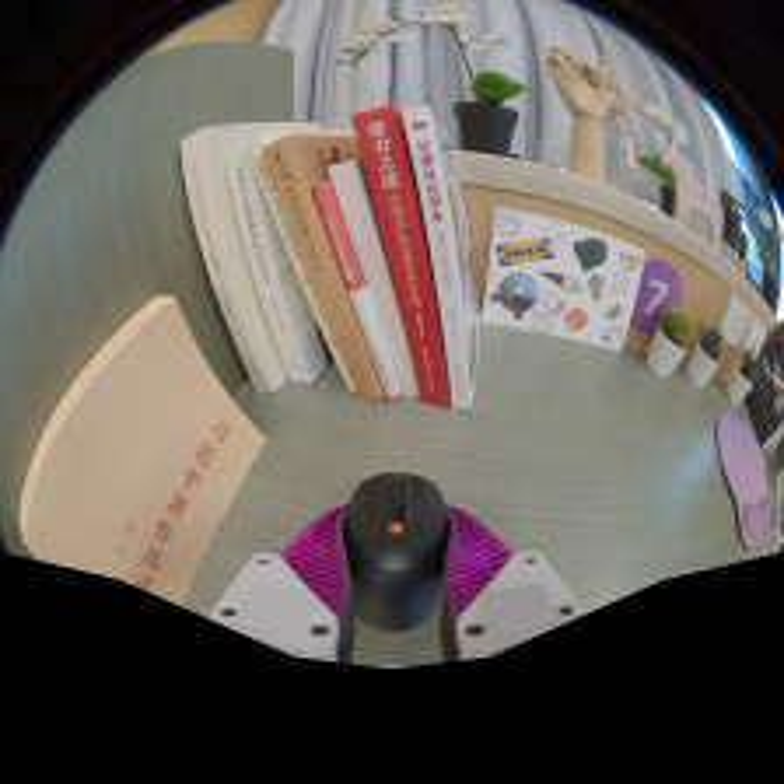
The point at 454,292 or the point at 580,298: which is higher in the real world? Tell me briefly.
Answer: The point at 454,292 is higher.
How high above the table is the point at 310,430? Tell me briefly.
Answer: It's 0 mm up.
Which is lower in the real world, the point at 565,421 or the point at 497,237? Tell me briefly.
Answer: It's the point at 565,421.
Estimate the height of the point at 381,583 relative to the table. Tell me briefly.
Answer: It's 83 mm up.
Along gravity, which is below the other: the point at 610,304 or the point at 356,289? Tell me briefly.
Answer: The point at 610,304 is lower.
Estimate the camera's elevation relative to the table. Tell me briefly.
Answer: The camera is at 210 mm.
